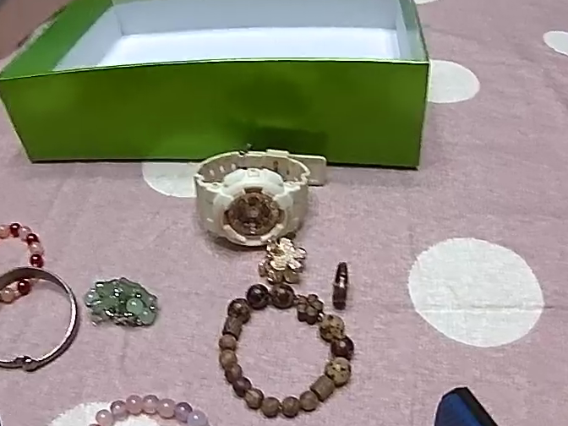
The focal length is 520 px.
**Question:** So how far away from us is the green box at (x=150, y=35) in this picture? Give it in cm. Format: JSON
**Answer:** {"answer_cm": 48.1}

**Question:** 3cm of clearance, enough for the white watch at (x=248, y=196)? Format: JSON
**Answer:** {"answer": false}

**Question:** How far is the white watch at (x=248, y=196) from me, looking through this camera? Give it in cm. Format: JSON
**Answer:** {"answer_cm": 25.9}

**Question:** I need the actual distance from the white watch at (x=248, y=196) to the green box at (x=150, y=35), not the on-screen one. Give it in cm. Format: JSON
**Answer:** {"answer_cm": 29.9}

